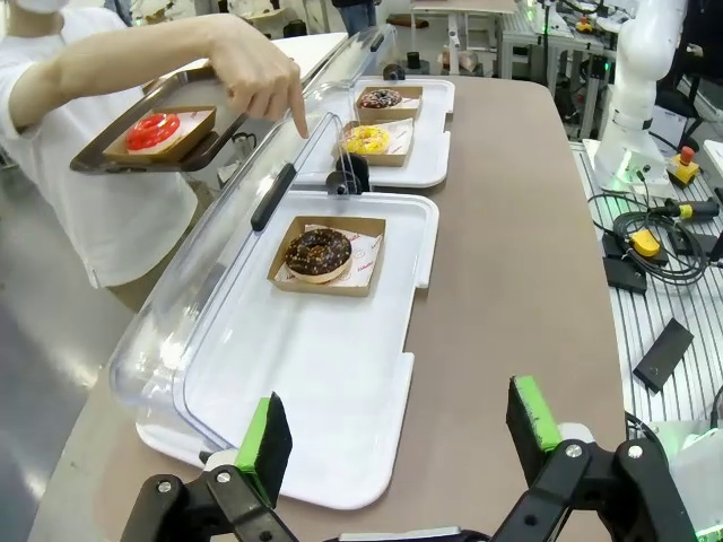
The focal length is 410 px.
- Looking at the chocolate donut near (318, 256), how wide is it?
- 90 mm
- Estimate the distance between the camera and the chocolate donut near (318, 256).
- 537 mm
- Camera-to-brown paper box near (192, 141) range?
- 507 mm
